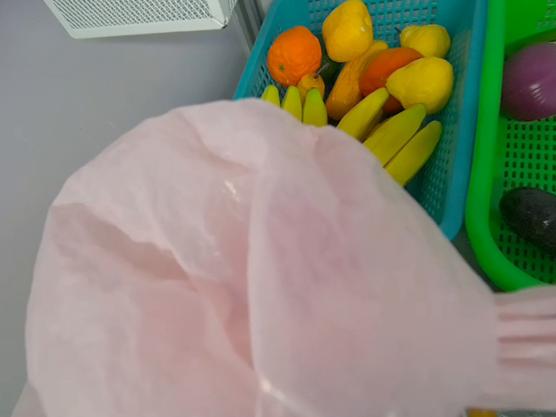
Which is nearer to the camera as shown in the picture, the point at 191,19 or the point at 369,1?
the point at 191,19

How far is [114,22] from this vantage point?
9.22 inches

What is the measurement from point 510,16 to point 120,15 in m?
0.43

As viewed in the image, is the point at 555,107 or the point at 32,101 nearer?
the point at 32,101

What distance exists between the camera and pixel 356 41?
1.502 feet

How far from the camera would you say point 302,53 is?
451 mm

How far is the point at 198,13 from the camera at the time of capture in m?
0.22

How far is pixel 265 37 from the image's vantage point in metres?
0.48

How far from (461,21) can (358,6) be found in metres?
0.12

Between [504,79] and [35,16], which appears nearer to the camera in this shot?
[35,16]

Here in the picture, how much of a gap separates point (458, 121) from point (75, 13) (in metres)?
0.34

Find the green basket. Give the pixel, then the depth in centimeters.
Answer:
(483, 142), 32.1 centimeters

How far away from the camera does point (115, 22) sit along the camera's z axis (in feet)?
0.77

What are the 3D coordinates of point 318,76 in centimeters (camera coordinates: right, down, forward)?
(4.7, -15.5, 45.1)

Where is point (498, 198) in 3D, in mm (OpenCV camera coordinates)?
(225, -8, 393)

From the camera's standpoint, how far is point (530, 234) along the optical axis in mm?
347

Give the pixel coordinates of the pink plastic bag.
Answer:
(209, 298)

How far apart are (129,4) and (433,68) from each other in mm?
303

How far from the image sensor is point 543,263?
359 millimetres
